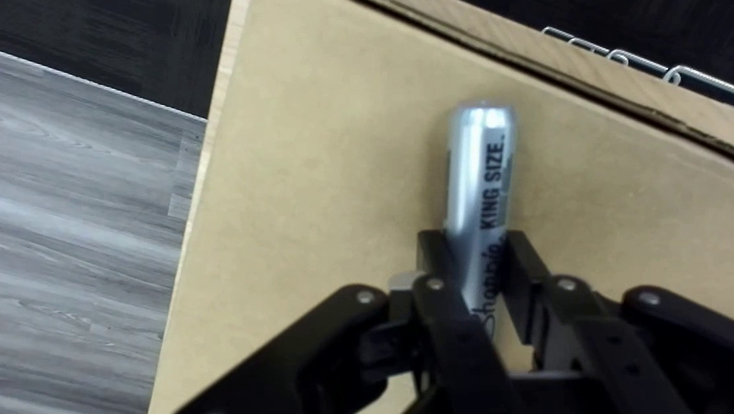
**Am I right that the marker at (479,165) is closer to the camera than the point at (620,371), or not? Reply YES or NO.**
NO

